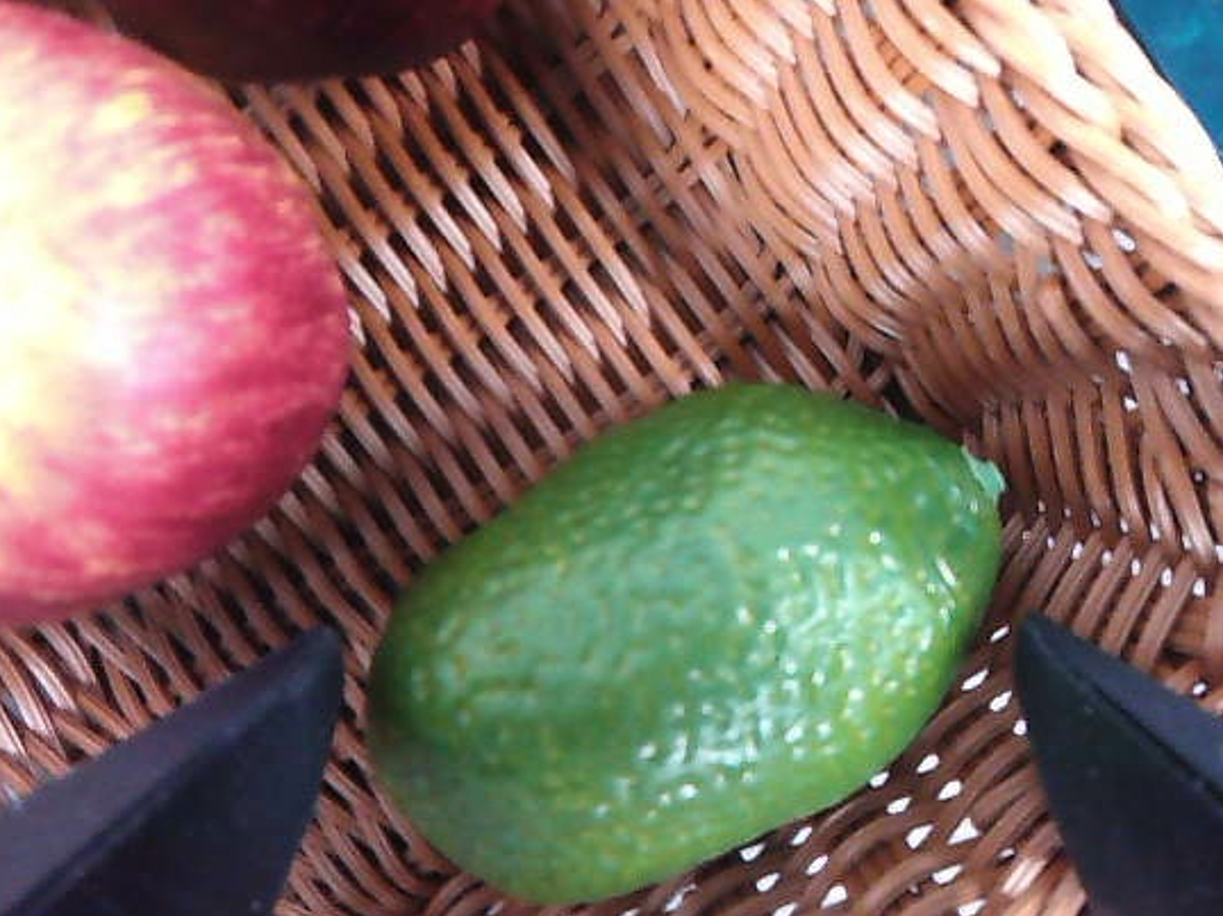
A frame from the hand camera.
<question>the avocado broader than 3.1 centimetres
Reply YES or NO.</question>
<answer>YES</answer>
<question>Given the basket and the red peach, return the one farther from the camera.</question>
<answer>Of the pair the basket and the red peach, the one farther out is the basket.</answer>
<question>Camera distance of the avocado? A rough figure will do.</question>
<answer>The camera sees the avocado at a depth of 12 centimetres.</answer>
